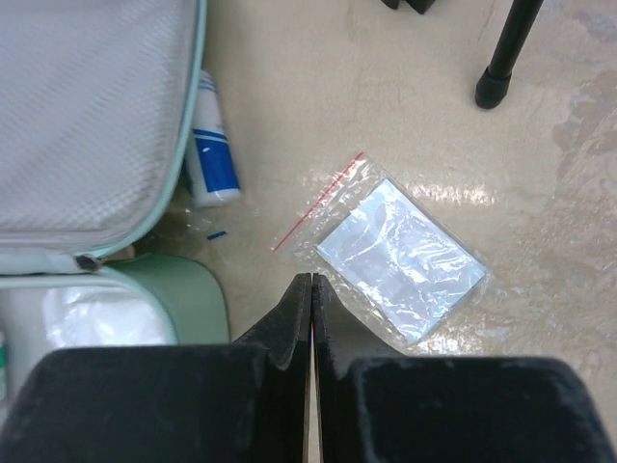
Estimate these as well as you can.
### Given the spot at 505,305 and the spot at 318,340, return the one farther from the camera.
The spot at 505,305 is deeper.

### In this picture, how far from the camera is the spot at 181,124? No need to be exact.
The depth is 190 mm.

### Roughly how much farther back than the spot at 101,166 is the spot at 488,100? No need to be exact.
48 mm more distance.

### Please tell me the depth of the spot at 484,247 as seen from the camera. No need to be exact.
Around 250 mm.

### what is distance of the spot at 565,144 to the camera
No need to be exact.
That's 244 mm.

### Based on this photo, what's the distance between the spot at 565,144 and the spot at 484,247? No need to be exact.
Just about 84 mm.

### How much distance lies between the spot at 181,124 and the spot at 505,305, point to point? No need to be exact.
I get 228 mm.

